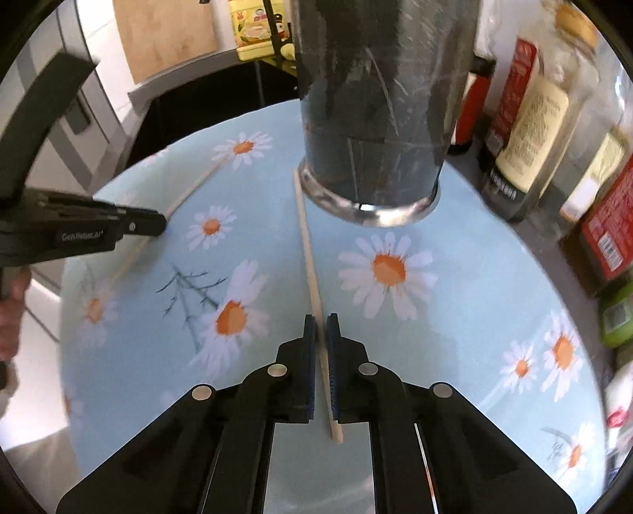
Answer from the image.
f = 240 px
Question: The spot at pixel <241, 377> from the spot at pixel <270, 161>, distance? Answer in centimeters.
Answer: approximately 17.7 cm

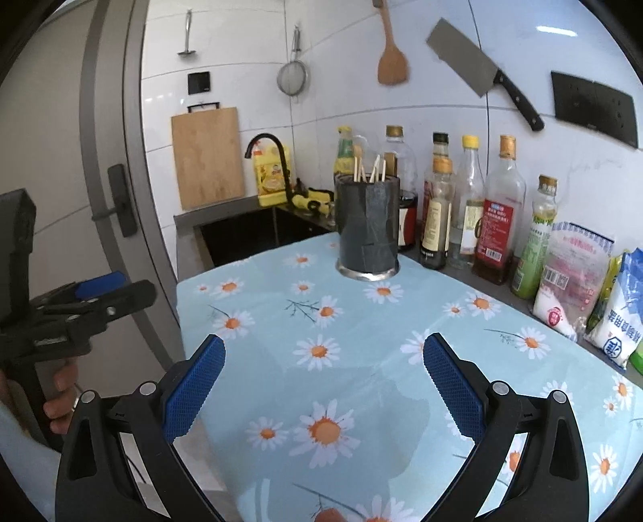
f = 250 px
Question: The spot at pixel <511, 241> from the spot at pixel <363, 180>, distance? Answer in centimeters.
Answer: approximately 28.8 cm

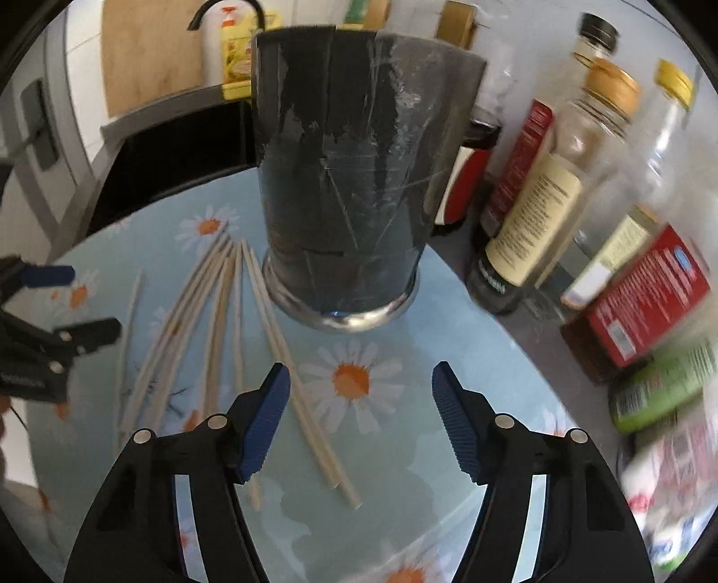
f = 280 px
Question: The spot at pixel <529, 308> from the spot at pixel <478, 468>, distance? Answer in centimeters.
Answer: approximately 18.8 cm

